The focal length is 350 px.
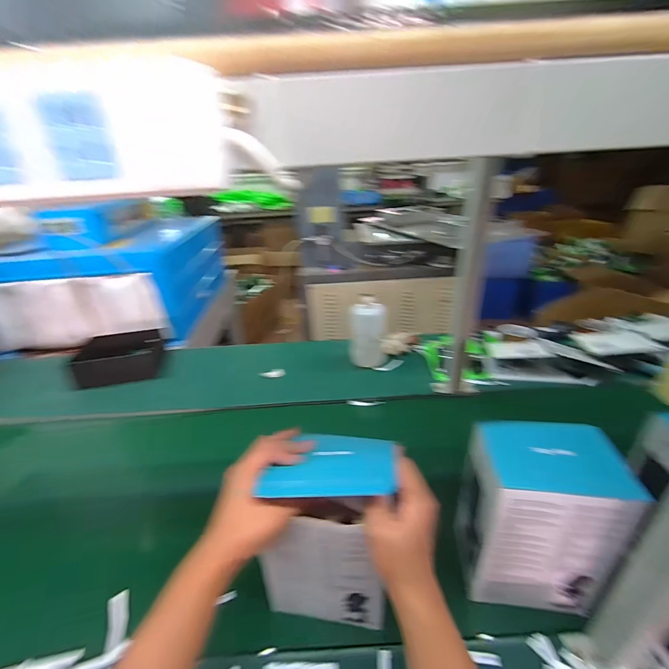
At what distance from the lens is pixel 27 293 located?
1428mm

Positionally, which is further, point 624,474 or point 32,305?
point 32,305

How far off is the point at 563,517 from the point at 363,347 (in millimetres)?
688

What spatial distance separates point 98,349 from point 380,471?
111.0cm

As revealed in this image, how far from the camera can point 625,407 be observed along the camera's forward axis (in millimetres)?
546

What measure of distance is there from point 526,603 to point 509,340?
2.572 ft

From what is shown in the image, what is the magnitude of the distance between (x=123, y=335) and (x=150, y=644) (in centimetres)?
105.0

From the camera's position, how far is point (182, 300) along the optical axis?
5.202ft

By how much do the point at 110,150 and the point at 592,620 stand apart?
0.715 m

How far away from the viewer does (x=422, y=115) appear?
0.602 ft

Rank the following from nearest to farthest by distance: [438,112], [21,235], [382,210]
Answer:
[438,112], [21,235], [382,210]

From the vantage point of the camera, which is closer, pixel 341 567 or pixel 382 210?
pixel 341 567

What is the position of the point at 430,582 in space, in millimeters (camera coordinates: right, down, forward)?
(92, 237, 331)

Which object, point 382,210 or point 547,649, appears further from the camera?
point 382,210

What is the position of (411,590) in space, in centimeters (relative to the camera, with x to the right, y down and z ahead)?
(7.2, 24.2, 32.7)

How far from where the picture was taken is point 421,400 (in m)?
1.149

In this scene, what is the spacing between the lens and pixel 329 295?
2094 mm

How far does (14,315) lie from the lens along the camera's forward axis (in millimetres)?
1438

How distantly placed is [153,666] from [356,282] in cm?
186.4

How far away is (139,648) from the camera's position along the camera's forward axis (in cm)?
29.1

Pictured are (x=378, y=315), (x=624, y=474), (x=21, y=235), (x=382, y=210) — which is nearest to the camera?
(x=624, y=474)

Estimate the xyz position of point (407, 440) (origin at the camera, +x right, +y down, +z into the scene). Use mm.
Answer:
(259, 374, 1223)

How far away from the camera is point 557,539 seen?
0.404 m
